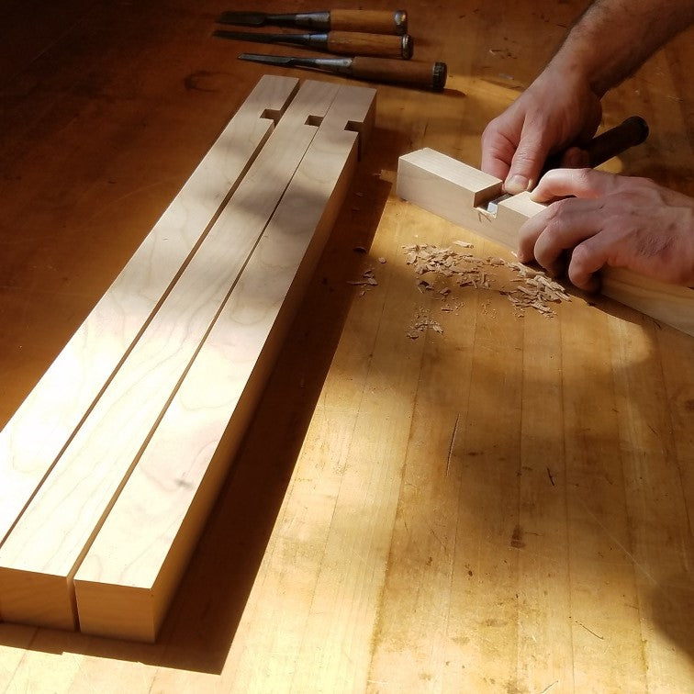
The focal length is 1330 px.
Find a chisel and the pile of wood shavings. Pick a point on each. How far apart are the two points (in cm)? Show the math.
Chisel: at (367, 68), depth ≈ 145.4 cm
Pile of wood shavings: at (484, 278), depth ≈ 113.8 cm
Difference across the image ≈ 26.3 cm
Depth difference = 145.4 - 113.8 = 31.6 cm
Distance = √(difference across the image² + depth difference²) = √(26.3² + 31.6²) = 41.1 cm
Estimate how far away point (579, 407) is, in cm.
101.3
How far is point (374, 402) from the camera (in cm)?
100.2
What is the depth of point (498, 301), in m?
1.112
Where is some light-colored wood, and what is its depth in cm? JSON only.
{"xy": [217, 398], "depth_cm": 93.9}
